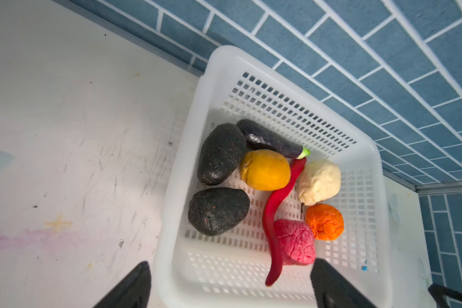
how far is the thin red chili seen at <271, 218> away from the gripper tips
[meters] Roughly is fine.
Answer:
approximately 0.21 metres
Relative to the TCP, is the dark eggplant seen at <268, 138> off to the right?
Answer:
yes
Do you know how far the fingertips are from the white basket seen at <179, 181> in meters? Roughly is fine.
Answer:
approximately 0.09 metres
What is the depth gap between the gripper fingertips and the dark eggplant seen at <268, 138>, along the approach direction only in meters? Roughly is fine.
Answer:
approximately 0.22 metres
